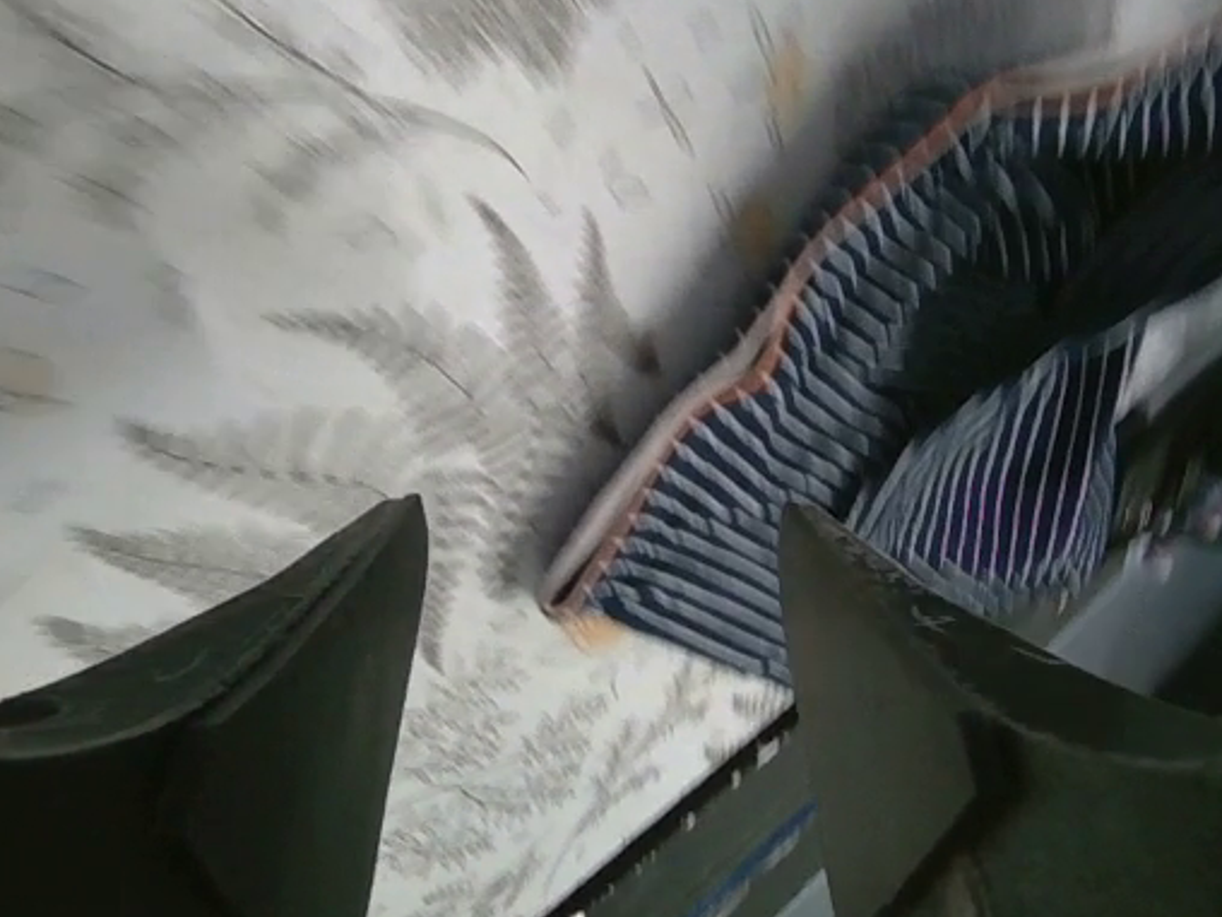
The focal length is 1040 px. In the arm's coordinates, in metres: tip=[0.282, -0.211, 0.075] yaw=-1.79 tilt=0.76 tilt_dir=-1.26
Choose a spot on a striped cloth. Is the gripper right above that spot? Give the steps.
Striped cloth: at (1054, 203)
Spot straight below the gripper: (378, 362)
Error right in the image ≈ 0.206 m
Error up in the image ≈ -0.007 m (measured in the arm's xy plane; from this camera angle, the point appears above the landing spot)
Image right, in the arm's axes = (cos(yaw), sin(yaw)) = (cos(-1.79), sin(-1.79)) = (-0.217, -0.976)
Image up, in the arm's axes = (-sin(yaw), cos(yaw)) = (0.976, -0.217)
Move = error right · image right + error up · image up = 0.206 · (-0.217, -0.976) + (-0.007) · (0.976, -0.217) = (-0.052, -0.200) m
New position = tip + move = (0.282, -0.211) + (-0.052, -0.200) = (0.230, -0.411) m
Length of the move = √((-0.052)² + (-0.200)²) = 0.207 m
Lined up (within 0.02 m)? 0.207 ≥ 0.02, so no
